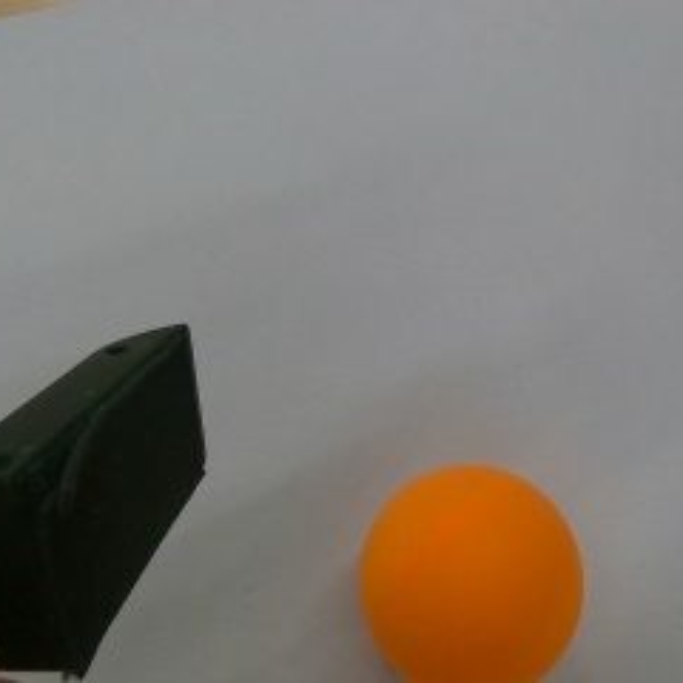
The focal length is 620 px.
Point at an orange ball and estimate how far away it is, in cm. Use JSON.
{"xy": [473, 570], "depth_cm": 10.0}
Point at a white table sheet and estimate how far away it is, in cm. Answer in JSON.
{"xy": [468, 186], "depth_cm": 18.7}
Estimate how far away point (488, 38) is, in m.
0.22
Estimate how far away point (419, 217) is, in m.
0.18
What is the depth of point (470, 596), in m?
0.10
